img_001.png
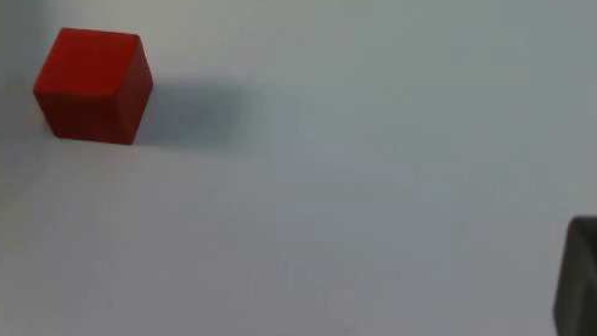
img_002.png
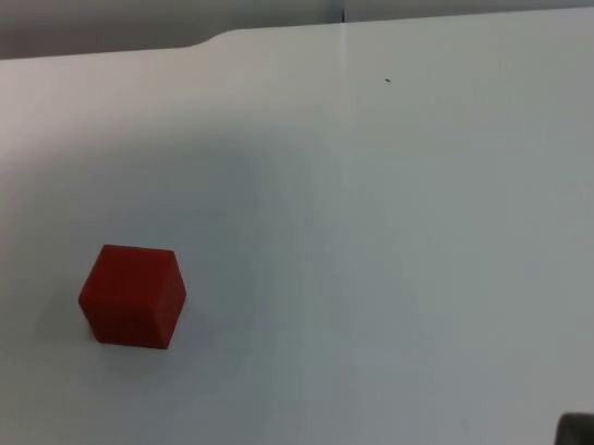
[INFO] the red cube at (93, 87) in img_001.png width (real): 7.2 centimetres.
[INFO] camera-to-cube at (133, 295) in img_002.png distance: 42.1 centimetres.
